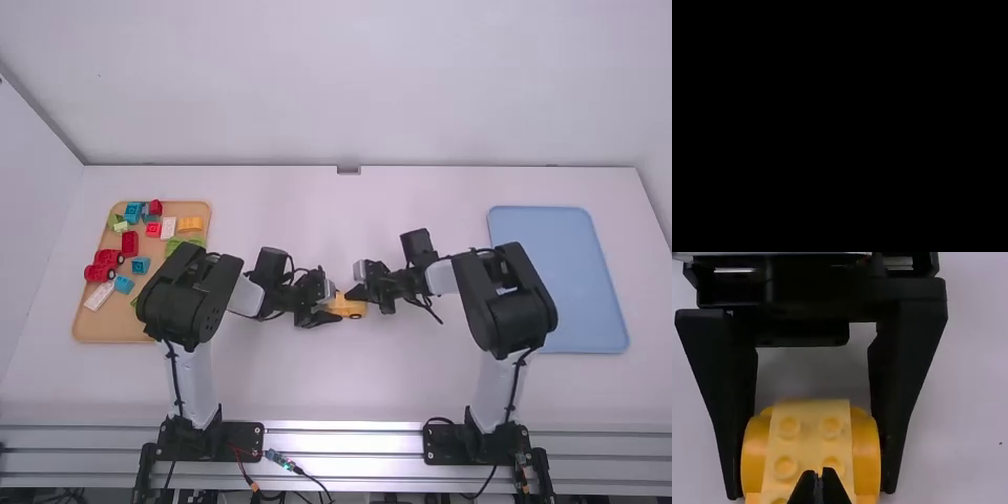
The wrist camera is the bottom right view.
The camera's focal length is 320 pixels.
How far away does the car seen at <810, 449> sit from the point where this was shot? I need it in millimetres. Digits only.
115
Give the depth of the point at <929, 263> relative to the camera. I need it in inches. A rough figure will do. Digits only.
5
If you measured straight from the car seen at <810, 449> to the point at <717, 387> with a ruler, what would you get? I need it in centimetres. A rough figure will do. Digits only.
4
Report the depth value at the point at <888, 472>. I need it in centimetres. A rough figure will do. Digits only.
13
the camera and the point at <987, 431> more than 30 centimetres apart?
nope
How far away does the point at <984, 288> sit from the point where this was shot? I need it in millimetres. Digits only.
241
